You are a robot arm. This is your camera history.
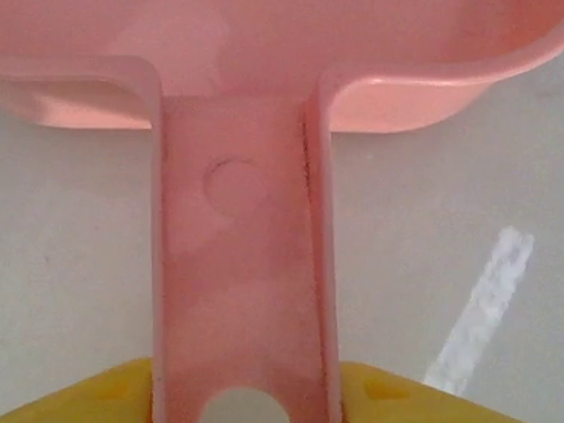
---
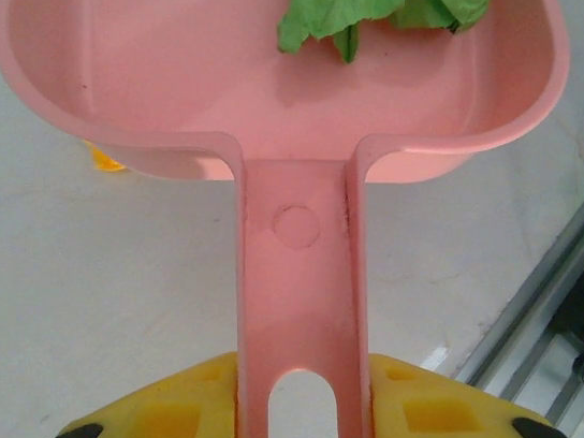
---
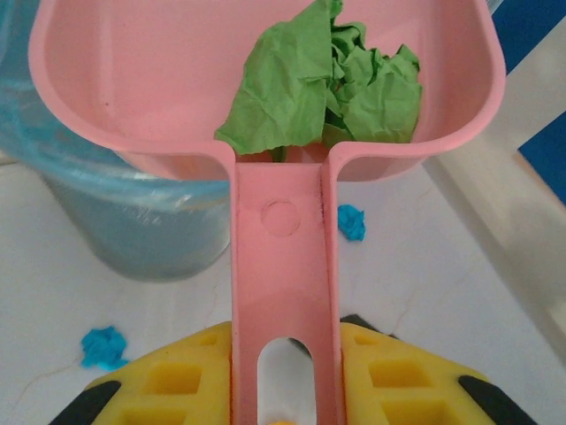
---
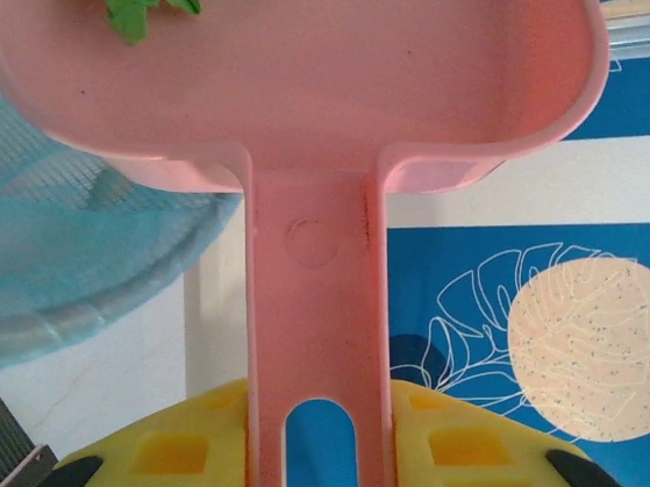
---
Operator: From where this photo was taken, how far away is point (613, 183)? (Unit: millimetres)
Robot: 593
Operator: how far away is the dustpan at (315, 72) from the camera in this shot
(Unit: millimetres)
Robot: 131
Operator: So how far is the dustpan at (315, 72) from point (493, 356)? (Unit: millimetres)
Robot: 589
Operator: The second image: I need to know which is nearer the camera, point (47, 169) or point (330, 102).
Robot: point (330, 102)
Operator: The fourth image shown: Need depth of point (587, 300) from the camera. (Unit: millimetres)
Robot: 603
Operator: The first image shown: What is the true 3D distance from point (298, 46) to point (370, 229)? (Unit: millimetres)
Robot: 44
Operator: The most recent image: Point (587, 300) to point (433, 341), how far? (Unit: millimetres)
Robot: 207
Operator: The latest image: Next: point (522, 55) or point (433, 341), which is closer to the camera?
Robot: point (522, 55)
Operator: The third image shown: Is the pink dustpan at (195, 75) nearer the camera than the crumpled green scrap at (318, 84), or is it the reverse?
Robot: crumpled green scrap
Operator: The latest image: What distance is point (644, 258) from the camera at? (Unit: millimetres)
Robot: 587
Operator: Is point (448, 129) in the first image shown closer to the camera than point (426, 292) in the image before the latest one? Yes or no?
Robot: yes
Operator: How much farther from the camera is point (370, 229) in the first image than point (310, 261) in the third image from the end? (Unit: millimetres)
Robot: 47
